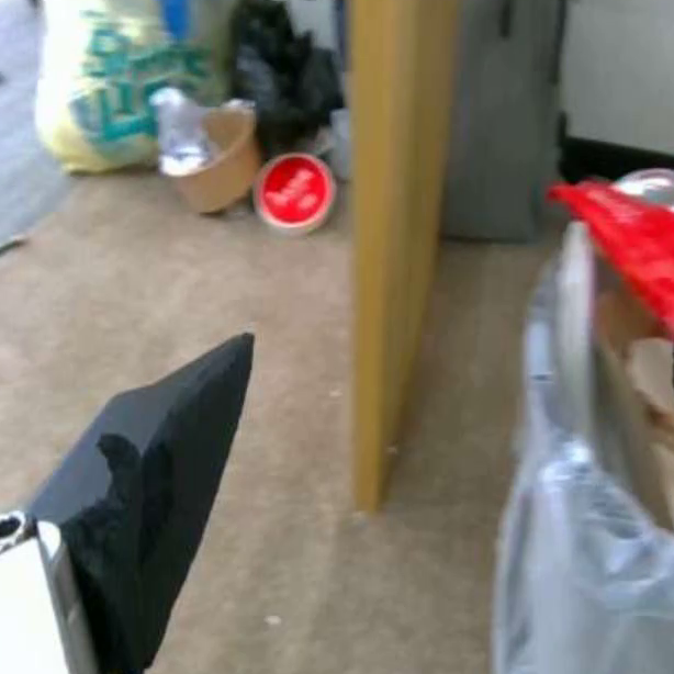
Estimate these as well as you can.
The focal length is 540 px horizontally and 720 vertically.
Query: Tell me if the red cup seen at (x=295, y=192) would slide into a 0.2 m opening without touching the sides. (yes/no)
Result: Yes.
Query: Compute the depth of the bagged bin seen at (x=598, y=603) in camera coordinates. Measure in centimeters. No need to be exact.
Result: 24 cm.
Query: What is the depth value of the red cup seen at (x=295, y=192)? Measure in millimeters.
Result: It's roughly 918 mm from the lens.
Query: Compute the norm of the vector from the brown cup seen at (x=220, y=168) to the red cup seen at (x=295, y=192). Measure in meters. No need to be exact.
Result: Roughly 0.13 m in a straight line.
